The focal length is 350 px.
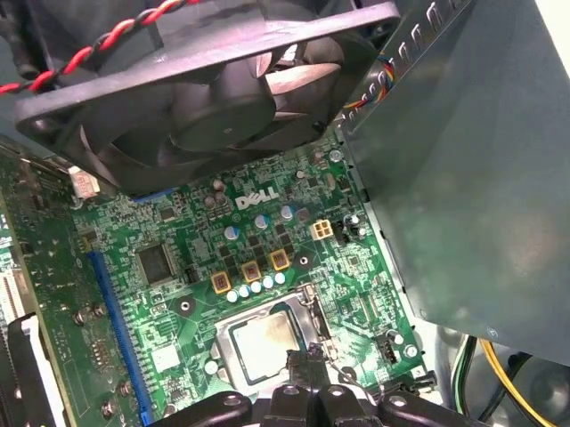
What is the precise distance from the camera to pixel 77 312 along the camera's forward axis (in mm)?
153

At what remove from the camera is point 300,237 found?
0.22m

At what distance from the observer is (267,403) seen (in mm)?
108

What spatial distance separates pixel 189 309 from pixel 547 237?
0.18 meters

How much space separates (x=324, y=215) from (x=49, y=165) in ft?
0.50

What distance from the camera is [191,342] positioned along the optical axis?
0.20m

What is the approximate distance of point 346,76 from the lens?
0.12 meters

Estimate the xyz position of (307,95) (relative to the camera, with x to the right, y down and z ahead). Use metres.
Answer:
(0.010, -0.052, 0.150)

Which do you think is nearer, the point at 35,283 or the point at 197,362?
the point at 35,283

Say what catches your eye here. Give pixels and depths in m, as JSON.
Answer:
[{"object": "silver square cpu", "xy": [264, 336], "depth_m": 0.204}]

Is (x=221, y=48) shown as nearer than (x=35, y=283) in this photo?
Yes

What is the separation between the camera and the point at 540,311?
0.13m

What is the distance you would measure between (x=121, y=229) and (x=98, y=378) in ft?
0.28

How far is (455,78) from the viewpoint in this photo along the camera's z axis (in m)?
0.13

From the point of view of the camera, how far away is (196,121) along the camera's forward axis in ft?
0.36

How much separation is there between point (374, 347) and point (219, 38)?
19.9 cm

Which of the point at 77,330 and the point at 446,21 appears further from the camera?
the point at 77,330

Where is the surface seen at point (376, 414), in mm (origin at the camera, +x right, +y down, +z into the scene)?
(28, 61, 107)
